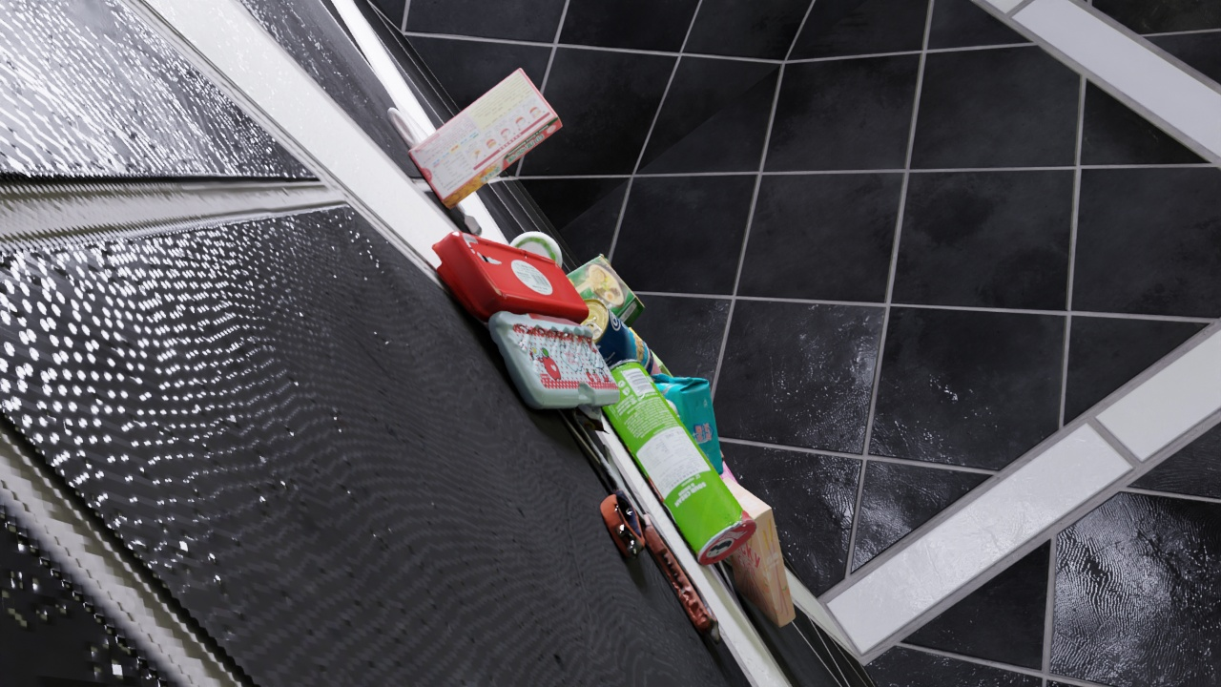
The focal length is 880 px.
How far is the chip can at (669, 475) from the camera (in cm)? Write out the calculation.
Edges: (610, 370), (737, 550)
True size across the line of sight ≈ 24.0 cm
Size in pixels = sqrt((737 - 610)^2 + (550 - 370)^2) = 220 px
Distance from the camera = focal length * true size / size in pixels = 880 * 24.0 / 220 = 96.0 cm
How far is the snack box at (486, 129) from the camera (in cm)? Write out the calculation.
Edges: (427, 182), (543, 95)
True size across the line of sight ≈ 15.9 cm
Size in pixels = sqrt((543 - 427)^2 + (182 - 95)^2) = 145 px
Distance from the camera = focal length * true size / size in pixels = 880 * 15.9 / 145 = 96.5 cm
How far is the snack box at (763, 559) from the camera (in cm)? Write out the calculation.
Edges: (738, 483), (769, 620)
True size across the line of sight ≈ 15.7 cm
Size in pixels = sqrt((769 - 738)^2 + (620 - 483)^2) = 140 px
Distance from the camera = focal length * true size / size in pixels = 880 * 15.7 / 140 = 98.7 cm
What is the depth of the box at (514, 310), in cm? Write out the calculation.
Edges: (459, 231), (578, 408)
True size across the line of sight ≈ 17.7 cm
Size in pixels = sqrt((578 - 459)^2 + (408 - 231)^2) = 213 px
Distance from the camera = focal length * true size / size in pixels = 880 * 17.7 / 213 = 73.1 cm
